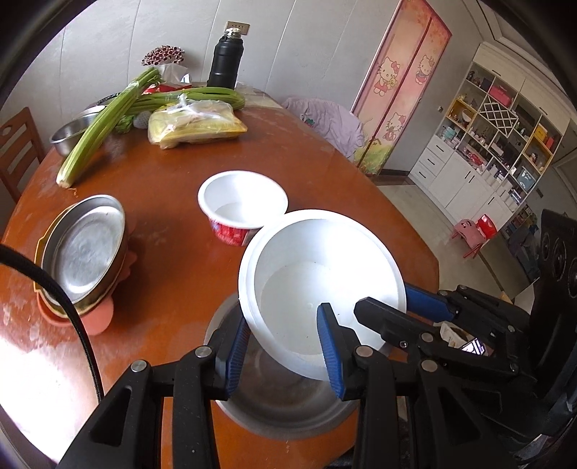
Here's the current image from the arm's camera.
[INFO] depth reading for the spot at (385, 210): 0.44 m
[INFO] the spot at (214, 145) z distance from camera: 0.42 m
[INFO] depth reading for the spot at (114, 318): 0.17 m
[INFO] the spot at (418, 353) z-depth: 0.09 m
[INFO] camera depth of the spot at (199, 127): 0.38 m
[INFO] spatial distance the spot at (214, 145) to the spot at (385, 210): 0.40 m
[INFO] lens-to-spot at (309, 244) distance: 0.16 m
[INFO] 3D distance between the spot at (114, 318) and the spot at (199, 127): 0.38 m
